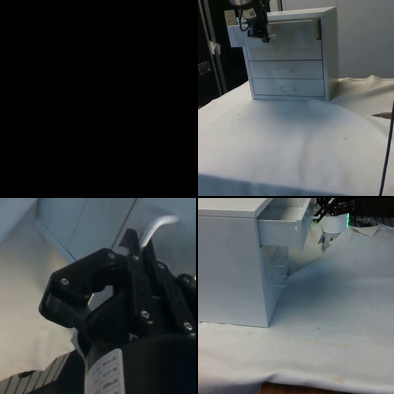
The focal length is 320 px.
| the spot at (97, 219) distance to camera | 44.9 centimetres. |
| true distance the spot at (14, 370) to the spot at (11, 321) | 23.9 centimetres. |
| camera-to-spot at (105, 212) distance | 43.6 centimetres. |
| the spot at (105, 212) / the spot at (5, 372) distance | 61.8 centimetres. |
